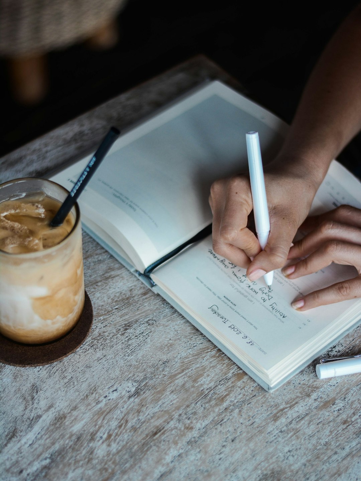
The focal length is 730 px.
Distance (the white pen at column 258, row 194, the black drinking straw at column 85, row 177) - 16.1 centimetres
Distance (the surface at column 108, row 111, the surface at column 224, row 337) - 31.1 centimetres
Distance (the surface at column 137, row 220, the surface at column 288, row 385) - 19.4 centimetres
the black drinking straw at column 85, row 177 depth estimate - 52.8 centimetres
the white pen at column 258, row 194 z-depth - 61.5 centimetres
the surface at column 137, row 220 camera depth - 65.5 centimetres
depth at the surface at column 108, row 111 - 79.6 centimetres
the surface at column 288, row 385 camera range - 59.9 centimetres
